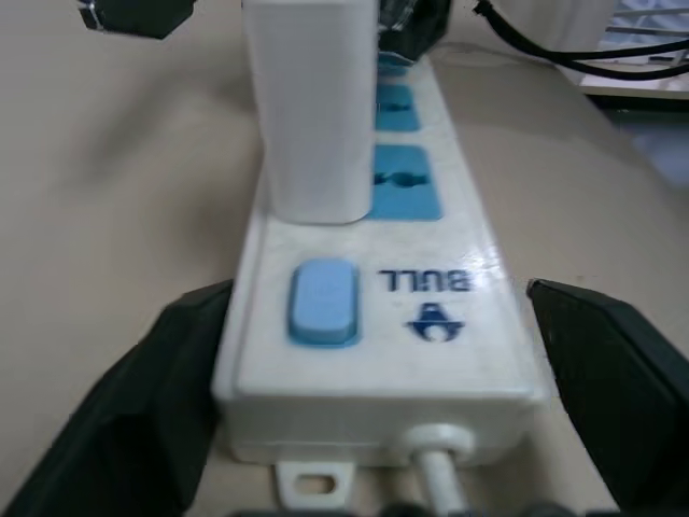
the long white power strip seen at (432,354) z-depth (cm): 7.8
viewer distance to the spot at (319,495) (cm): 8.7
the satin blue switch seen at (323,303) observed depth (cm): 8.0
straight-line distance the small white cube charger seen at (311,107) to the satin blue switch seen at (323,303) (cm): 3.8
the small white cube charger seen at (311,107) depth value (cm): 8.2
